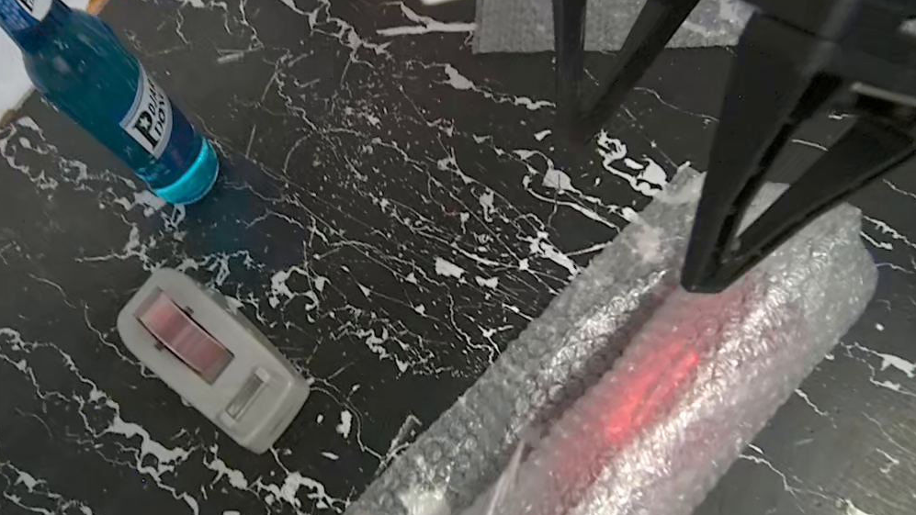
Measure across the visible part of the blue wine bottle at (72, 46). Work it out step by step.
Real size ≈ 5.0 cm
Opposite edges: (35, 87), (99, 19)
Size in pixels = √((99 − 35)² + (87 − 19)²) = 93 px
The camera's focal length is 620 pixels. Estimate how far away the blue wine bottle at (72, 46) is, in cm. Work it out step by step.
Depth = focal length × real size ÷ size in pixels = 620 × 5.0 ÷ 93 = 33.3 cm
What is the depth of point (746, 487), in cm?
33.0
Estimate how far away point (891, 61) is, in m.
0.141
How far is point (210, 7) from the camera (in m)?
0.539
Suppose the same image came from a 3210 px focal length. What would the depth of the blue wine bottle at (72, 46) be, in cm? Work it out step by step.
Depth = focal length × real size ÷ size in pixels = 3210 × 5.0 ÷ 93 = 172.6 cm
